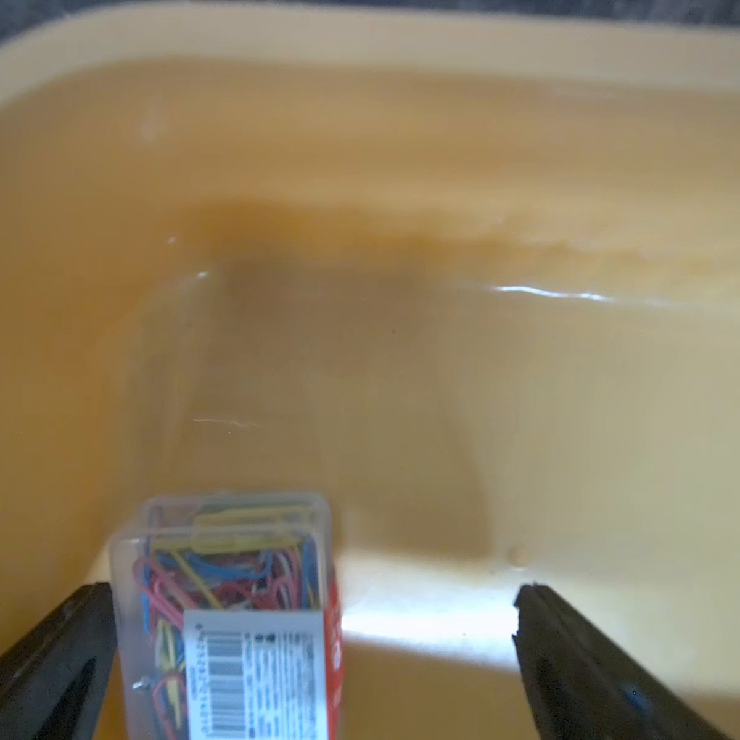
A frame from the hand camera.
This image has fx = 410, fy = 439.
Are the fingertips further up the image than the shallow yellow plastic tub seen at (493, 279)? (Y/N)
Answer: N
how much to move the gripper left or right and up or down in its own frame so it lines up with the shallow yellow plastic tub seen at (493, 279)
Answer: right 4.5 centimetres and up 6.0 centimetres
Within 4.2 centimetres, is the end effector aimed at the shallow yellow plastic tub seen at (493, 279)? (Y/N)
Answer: N
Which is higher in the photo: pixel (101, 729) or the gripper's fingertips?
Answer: the gripper's fingertips
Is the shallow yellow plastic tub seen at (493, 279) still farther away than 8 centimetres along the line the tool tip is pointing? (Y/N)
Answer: N
